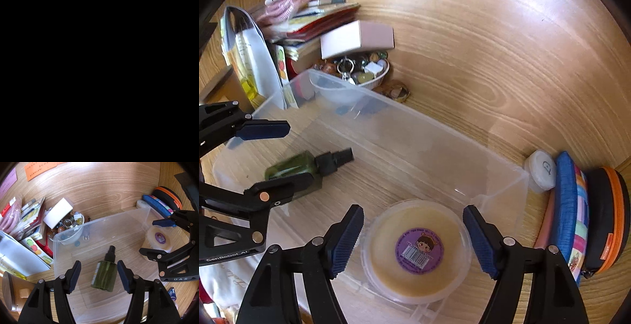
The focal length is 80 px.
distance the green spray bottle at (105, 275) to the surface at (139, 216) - 6.7 inches
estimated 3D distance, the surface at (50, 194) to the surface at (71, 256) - 7.3 inches
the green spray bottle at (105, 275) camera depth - 4.7 inches
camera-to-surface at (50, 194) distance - 5.9 inches
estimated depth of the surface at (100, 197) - 8.6 inches
